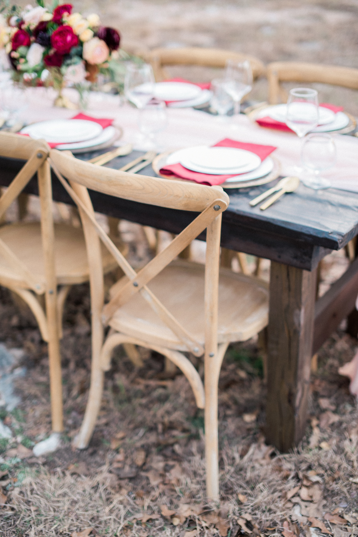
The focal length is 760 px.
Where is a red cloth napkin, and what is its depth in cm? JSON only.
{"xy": [216, 179], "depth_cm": 182.4}
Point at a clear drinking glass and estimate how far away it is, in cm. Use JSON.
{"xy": [317, 159], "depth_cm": 183.9}
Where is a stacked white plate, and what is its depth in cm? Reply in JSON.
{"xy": [222, 162], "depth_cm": 190.4}
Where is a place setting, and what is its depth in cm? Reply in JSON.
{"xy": [220, 164], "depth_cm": 189.4}
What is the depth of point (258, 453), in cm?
206.0
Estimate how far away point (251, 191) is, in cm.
182.9
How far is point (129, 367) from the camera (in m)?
2.43
